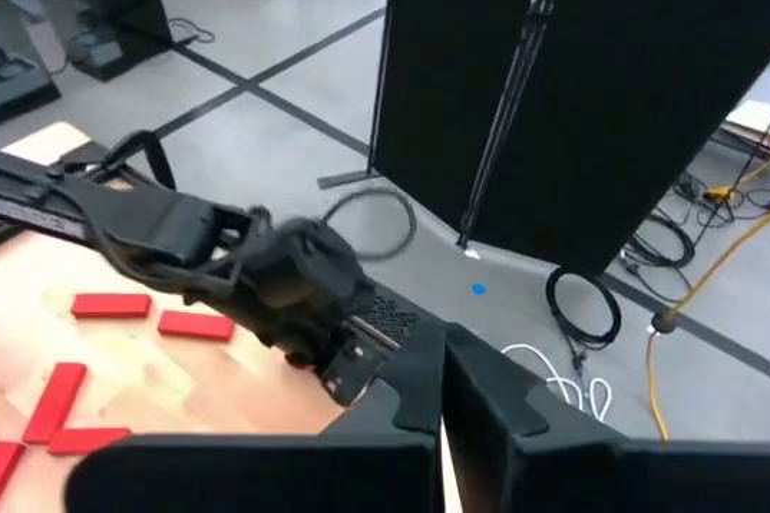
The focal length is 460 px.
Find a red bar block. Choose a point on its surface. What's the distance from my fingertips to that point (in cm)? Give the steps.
Where the fingertips would meet: pixel (444, 336), depth ≈ 10.9 cm
Red bar block: pixel (182, 324), depth ≈ 60.2 cm
Forward = object depth - fingertip depth = 60.2 - 10.9 = 49.3 cm
Right of the fingertips ≈ -29.3 cm
Down from the fingertips ≈ 6.9 cm
Total distance = sqrt(forward^2 + right^2 + down^2) = sqrt(49.3^2 + (-29.3)^2 + 6.9^2) = 57.8 cm
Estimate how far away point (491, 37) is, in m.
1.271
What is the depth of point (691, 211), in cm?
215.1
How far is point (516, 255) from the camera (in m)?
1.872
